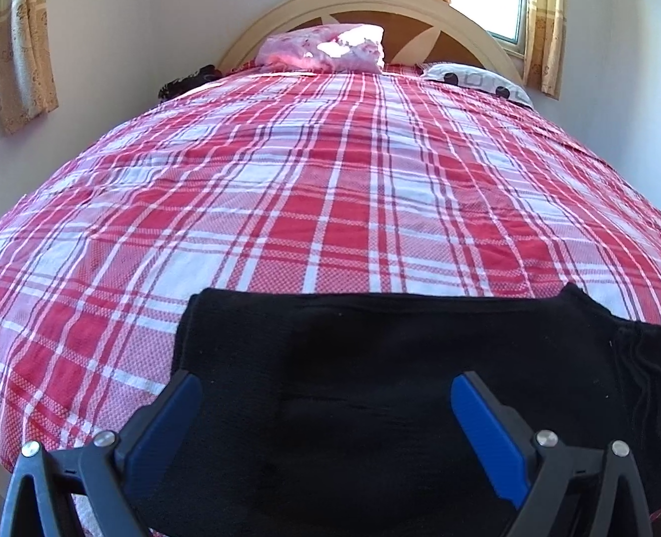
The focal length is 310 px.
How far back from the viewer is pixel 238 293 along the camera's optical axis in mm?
148

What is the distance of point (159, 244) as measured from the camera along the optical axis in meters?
0.212

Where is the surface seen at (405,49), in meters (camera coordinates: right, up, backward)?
(0.411, 1.206, -1.334)

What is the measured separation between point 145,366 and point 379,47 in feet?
4.643

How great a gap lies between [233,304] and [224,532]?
103 millimetres

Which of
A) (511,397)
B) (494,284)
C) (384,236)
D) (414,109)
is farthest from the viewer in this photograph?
(414,109)

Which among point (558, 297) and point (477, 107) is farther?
point (477, 107)

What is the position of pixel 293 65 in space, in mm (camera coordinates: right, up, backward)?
(-142, 821, -1036)

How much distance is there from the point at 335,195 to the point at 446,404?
207mm

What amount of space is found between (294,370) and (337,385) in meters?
0.021

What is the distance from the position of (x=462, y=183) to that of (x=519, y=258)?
0.138m

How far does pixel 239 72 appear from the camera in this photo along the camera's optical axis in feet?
4.147

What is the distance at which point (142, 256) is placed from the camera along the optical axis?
7.95 inches

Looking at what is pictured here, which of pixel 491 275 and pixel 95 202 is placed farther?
pixel 95 202

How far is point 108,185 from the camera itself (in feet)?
0.968

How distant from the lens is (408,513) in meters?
0.089

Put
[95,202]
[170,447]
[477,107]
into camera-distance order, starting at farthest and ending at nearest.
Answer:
[477,107]
[95,202]
[170,447]

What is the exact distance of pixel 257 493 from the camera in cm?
9.1

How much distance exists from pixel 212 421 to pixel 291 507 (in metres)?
0.048

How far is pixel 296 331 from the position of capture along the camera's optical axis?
13.7 centimetres

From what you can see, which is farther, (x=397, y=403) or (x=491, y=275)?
(x=491, y=275)

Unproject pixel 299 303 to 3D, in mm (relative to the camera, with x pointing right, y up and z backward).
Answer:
(-15, -17, -147)

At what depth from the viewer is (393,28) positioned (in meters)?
1.262
